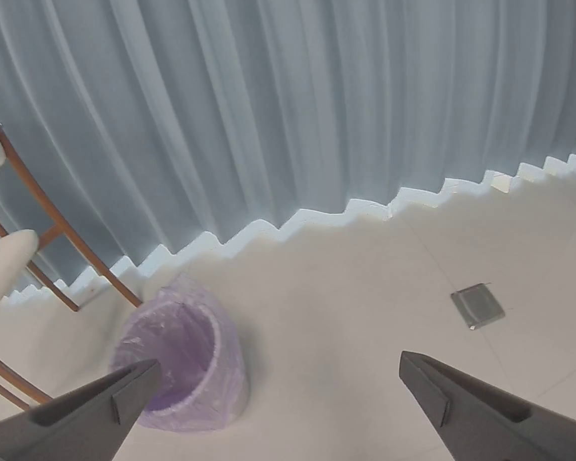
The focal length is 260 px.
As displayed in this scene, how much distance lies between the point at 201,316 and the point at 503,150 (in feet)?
3.777

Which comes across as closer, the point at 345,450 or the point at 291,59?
the point at 345,450

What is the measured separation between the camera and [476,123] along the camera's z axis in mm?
740

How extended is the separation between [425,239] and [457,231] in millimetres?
113

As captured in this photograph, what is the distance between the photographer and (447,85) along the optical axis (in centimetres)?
66.2

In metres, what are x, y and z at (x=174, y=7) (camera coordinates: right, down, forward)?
(-0.287, -0.570, 0.508)

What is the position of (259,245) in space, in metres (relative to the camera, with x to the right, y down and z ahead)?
(-0.098, 0.052, 0.892)

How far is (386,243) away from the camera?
2.493 ft

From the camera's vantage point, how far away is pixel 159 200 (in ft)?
2.645

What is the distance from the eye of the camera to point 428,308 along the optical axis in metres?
0.567

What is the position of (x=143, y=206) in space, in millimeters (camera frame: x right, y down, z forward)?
(-480, -83, 793)

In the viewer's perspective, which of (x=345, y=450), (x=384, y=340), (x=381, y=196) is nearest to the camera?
(x=345, y=450)

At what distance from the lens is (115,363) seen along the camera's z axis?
1.251ft

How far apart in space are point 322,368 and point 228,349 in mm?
254

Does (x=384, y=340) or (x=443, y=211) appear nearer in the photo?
(x=384, y=340)

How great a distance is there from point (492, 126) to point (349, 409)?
97.8 cm

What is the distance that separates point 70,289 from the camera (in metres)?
0.943

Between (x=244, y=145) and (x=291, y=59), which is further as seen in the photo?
(x=244, y=145)

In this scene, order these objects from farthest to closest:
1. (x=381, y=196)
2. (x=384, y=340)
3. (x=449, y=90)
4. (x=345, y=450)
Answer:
(x=381, y=196) > (x=449, y=90) > (x=384, y=340) > (x=345, y=450)

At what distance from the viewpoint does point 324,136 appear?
2.505 feet

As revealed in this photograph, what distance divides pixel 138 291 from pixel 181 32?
33.11 inches

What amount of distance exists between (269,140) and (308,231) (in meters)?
0.331

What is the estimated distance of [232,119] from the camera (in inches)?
28.66
